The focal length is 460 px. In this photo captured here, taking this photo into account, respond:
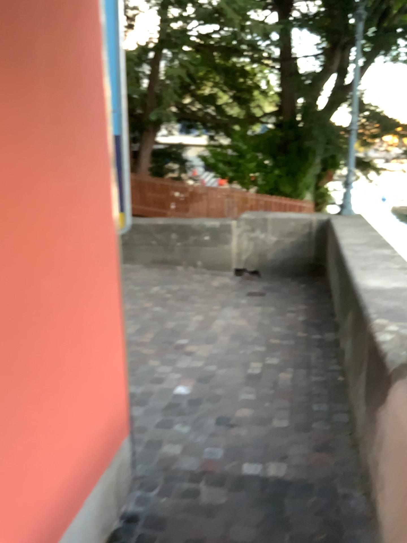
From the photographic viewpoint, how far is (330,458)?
2193 mm

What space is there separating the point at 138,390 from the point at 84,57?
204 centimetres

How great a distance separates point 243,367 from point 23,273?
2282 mm

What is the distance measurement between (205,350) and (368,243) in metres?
1.66

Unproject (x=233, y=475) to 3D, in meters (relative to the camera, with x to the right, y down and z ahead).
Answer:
(0.14, 0.96, 2.08)

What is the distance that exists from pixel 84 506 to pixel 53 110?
4.26 feet

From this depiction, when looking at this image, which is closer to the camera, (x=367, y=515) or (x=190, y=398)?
(x=367, y=515)

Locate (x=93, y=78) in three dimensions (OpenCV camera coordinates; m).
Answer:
(-0.36, -0.61, 1.50)

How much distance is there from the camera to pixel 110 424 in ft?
5.83

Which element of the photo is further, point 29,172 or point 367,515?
point 367,515

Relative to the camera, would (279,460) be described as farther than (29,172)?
Yes

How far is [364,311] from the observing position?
7.23 ft

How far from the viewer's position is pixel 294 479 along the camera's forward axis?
2049mm

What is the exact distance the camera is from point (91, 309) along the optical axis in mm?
1579

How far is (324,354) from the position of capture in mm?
3391

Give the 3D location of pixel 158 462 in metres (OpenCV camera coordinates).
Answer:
(-0.21, 0.94, 2.18)

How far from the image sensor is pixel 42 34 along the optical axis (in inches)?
47.8

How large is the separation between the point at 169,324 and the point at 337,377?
5.27 feet

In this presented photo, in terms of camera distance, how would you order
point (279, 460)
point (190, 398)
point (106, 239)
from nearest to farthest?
1. point (106, 239)
2. point (279, 460)
3. point (190, 398)

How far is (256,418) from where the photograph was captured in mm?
2553

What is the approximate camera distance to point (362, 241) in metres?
4.02

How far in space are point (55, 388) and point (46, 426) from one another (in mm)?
107

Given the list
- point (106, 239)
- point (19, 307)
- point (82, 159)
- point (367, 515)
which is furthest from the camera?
point (367, 515)
